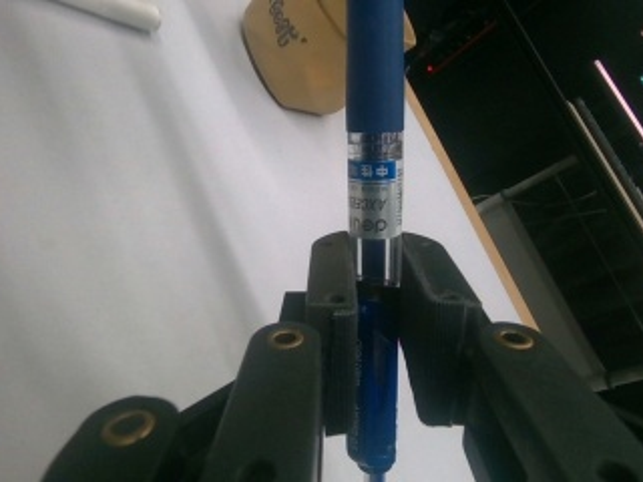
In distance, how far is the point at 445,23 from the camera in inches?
75.10

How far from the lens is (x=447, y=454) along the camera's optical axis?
230mm

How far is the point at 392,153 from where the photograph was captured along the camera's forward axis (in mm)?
89

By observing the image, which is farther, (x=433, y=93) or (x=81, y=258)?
(x=433, y=93)

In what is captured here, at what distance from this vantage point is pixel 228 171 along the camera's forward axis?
8.19 inches

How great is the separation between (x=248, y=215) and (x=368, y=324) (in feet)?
0.41

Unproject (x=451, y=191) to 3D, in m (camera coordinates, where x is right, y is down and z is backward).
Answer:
(0.124, -0.047, -0.415)

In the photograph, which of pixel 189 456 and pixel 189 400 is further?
pixel 189 400

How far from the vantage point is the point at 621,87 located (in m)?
1.37

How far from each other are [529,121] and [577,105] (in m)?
0.35

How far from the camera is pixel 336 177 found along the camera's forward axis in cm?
27.8

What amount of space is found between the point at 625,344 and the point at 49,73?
200.0cm

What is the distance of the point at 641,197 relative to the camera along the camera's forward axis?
1342 millimetres

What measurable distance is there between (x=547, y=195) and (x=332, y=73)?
1.75 meters

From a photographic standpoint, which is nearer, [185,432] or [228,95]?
[185,432]

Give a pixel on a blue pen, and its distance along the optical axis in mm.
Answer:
(374, 151), 88 mm

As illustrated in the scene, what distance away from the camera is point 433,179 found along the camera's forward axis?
395mm

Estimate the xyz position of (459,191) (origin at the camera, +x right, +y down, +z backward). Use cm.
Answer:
(15.7, -5.6, -49.4)
